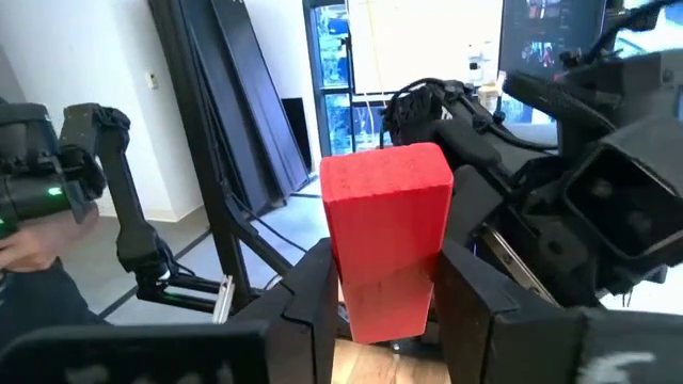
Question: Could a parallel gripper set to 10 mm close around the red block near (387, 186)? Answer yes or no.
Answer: no

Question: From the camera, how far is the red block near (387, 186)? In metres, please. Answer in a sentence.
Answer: From where the picture was taken, the red block near (387, 186) is about 0.078 m away.

